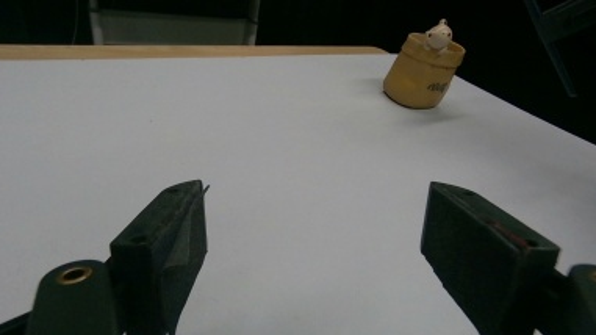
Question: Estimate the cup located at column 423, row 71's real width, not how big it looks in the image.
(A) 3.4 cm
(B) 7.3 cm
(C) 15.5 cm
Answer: (B)

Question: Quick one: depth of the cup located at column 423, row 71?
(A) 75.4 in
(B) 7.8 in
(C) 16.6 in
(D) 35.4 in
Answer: (C)

